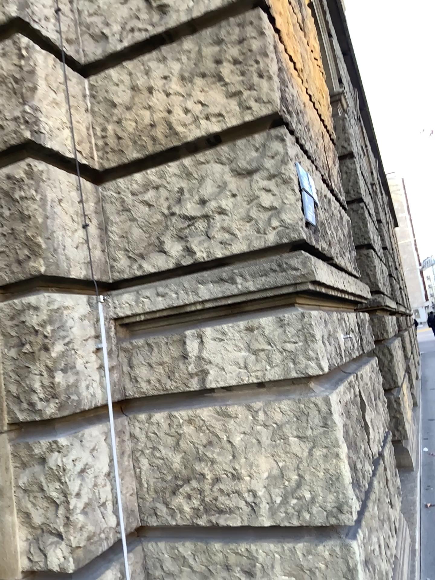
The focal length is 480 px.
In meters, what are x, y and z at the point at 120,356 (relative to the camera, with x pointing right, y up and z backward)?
(-0.41, -0.31, -2.05)

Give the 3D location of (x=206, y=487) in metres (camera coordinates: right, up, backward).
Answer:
(-0.04, -0.79, -1.87)

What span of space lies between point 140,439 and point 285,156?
4.18 ft

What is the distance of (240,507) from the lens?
1.82 metres

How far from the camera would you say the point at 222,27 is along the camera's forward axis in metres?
1.96

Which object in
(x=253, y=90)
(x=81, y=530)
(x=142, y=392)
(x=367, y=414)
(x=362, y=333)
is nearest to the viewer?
(x=81, y=530)

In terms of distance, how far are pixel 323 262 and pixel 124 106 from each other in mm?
1105

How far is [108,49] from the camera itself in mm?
2172

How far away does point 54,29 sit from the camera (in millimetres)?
2135

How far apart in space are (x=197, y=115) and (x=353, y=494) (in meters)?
1.73

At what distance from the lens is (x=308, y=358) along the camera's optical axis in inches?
69.8

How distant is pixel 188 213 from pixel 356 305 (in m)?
1.25

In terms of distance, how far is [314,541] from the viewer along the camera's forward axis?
1.73 m

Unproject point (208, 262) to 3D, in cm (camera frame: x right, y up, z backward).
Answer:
(-3, 8, -194)

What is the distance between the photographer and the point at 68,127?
2.03 m

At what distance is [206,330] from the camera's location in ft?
6.29

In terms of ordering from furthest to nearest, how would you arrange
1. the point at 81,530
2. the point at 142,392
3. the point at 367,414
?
the point at 367,414 → the point at 142,392 → the point at 81,530

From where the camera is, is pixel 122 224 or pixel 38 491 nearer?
pixel 38 491

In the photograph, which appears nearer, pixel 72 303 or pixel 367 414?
pixel 72 303

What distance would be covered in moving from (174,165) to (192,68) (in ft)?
1.34

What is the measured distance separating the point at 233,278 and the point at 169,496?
908 mm

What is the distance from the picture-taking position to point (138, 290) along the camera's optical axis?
203 cm

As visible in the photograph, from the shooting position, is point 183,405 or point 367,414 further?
point 367,414
